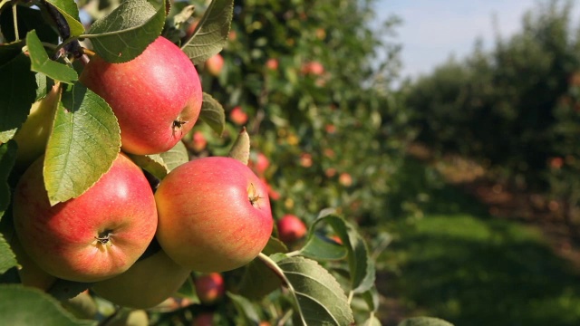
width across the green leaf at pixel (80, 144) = 35 mm.
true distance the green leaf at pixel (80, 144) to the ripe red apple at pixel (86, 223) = 43 mm.
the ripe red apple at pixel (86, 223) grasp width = 74 mm.
